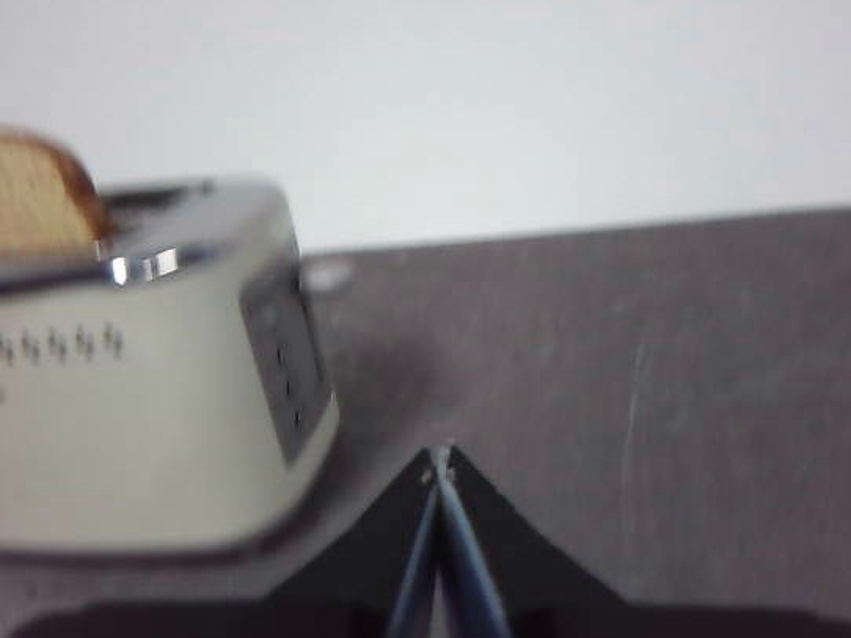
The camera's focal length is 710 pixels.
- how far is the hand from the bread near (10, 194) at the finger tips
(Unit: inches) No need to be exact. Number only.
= 13
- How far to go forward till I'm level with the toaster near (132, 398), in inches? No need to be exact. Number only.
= 8
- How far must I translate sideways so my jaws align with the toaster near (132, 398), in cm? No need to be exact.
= 14 to the left
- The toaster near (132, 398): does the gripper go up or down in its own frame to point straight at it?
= down
